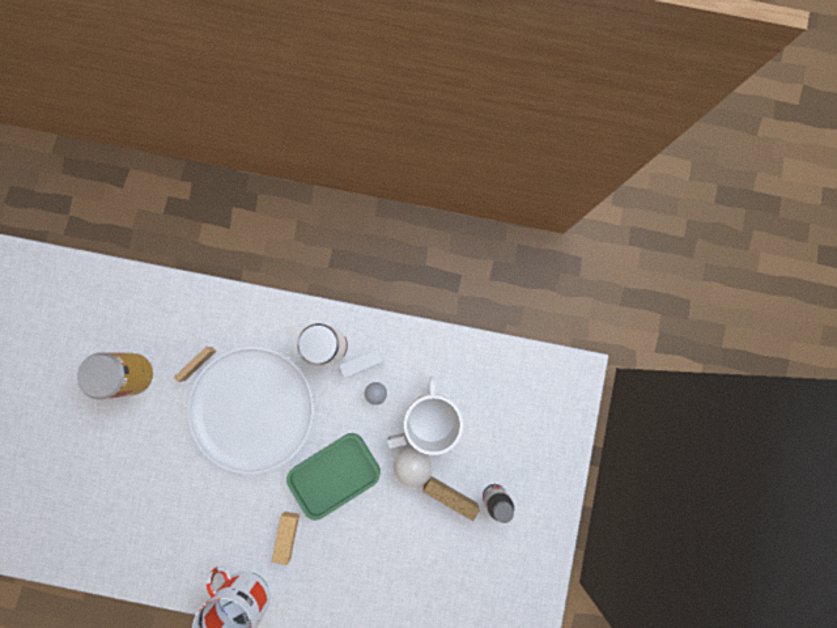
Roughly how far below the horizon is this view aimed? about 86 deg
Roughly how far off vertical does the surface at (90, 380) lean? about 90 deg
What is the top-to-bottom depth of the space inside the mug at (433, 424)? about 9.9 centimetres
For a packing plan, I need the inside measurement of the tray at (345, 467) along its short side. about 8.5 centimetres
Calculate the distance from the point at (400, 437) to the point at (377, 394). about 8.2 centimetres
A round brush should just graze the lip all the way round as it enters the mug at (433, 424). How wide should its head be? about 8.4 centimetres
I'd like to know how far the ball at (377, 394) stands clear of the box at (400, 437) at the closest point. about 5.8 centimetres
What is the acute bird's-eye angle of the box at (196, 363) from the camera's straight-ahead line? about 44 deg
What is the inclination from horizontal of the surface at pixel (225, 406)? about 0 deg
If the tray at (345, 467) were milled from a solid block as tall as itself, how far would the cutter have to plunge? about 1.5 centimetres
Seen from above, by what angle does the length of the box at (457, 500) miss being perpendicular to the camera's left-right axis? about 62 deg
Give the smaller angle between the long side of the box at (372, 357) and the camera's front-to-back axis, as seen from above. about 66 deg
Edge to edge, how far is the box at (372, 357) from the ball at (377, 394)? about 2.5 centimetres
